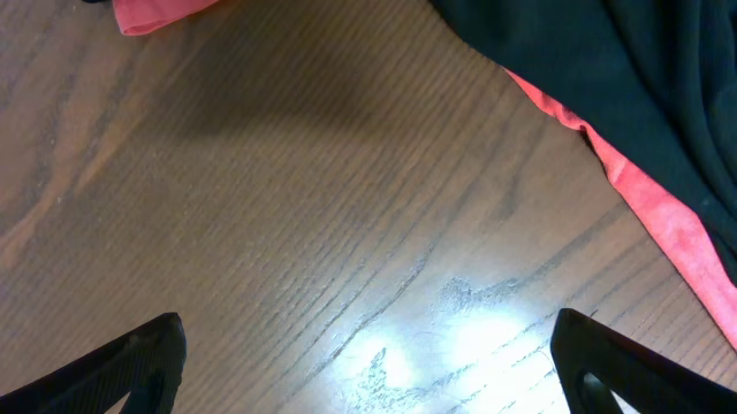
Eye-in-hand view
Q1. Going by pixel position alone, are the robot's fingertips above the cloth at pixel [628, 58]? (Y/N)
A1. N.

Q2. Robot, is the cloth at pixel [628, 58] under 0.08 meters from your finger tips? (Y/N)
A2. N.

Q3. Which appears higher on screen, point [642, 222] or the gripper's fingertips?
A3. Point [642, 222].

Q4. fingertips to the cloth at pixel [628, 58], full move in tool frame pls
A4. 0.128 meters right / 0.062 meters up / 0.123 meters forward.

